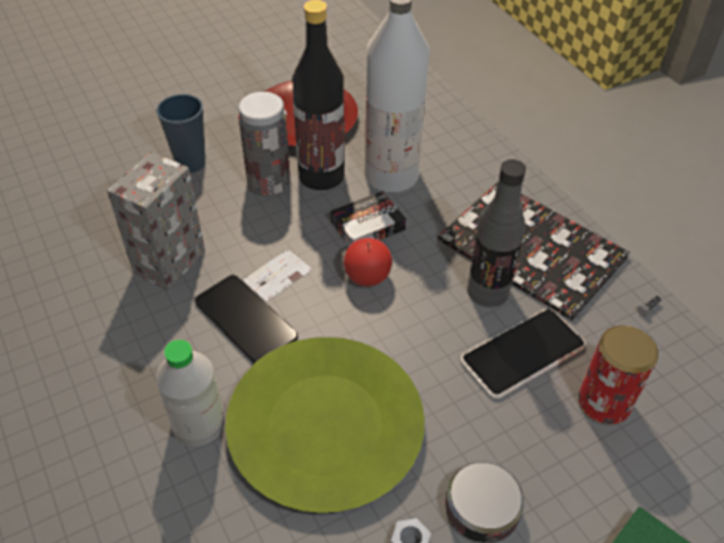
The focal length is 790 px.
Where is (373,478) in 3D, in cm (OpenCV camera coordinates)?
(1.4, 24.0, 92.3)

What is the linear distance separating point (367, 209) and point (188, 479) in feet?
1.572

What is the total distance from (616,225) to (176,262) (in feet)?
4.859

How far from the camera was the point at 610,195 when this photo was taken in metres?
2.303

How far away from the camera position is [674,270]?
83.45 inches

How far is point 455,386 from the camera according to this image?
3.353 feet

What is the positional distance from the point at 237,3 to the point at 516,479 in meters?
1.145

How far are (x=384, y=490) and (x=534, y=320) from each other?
327 millimetres

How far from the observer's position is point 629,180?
2.345 metres

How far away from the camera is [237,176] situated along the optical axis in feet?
4.190

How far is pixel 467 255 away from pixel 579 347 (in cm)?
21.0

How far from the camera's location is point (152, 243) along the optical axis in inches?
41.20

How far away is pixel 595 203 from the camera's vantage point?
2.282 metres

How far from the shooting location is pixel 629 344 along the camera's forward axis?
36.15 inches

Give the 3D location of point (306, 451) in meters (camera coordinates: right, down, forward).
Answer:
(-0.066, 0.216, 0.954)

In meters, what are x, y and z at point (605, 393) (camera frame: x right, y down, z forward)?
(0.286, 0.143, 0.942)

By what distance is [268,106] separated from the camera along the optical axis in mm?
1150

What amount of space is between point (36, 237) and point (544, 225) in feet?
2.514
